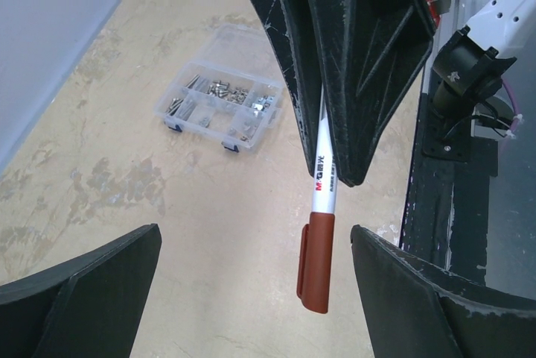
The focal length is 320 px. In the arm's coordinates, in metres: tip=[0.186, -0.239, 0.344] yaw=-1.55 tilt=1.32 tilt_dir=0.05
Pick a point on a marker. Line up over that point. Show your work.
Marker: at (317, 238)
Spot straight below the gripper: (294, 308)
Offset right in the picture: about 0.029 m
Offset up in the picture: about -0.007 m (as if seen from straight overhead; perspective puts the point's pixel above the landing spot)
Picture right, in the arm's axes = (cos(yaw), sin(yaw)) = (cos(-1.55), sin(-1.55)) = (0.021, -1.000)
Picture up, in the arm's axes = (-sin(yaw), cos(yaw)) = (1.000, 0.021)
Move = offset right * picture right + offset up * picture up = 0.029 * (0.021, -1.000) + (-0.007) * (1.000, 0.021) = (-0.006, -0.029) m
Target = tip + move = (0.186, -0.239) + (-0.006, -0.029) = (0.180, -0.268) m
Length of the move = sqrt((-0.006)^2 + (-0.029)^2) = 0.030 m
Lined up before moving (within 0.02 m)? 0.030 >= 0.02, so no
